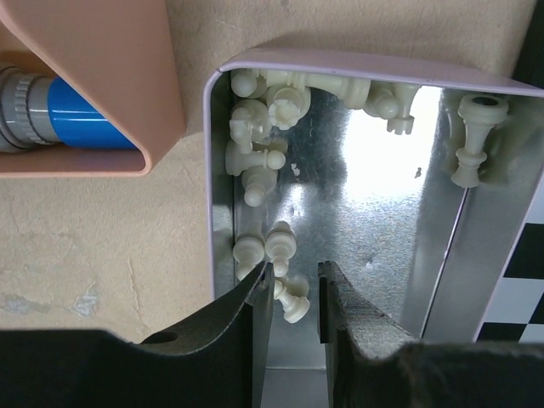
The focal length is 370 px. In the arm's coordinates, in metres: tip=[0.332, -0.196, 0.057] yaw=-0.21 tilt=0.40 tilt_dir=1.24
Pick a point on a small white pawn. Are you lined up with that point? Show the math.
Small white pawn: pixel (295, 303)
Spot straight below the gripper: (300, 224)
Error right in the image ≈ -0.004 m
Error up in the image ≈ -0.044 m
Image right, in the arm's axes = (cos(yaw), sin(yaw)) = (cos(-0.21), sin(-0.21)) = (0.978, -0.208)
Image up, in the arm's axes = (-sin(yaw), cos(yaw)) = (0.208, 0.978)
Move = error right × image right + error up × image up = -0.004 × (0.978, -0.208) + (-0.044) × (0.208, 0.978) = (-0.013, -0.042) m
Target = tip + move = (0.332, -0.196) + (-0.013, -0.042) = (0.319, -0.238) m
Length of the move = √((-0.013)² + (-0.042)²) = 0.044 m
Lined up (within 0.02 m)? 0.044 ≥ 0.02, so no
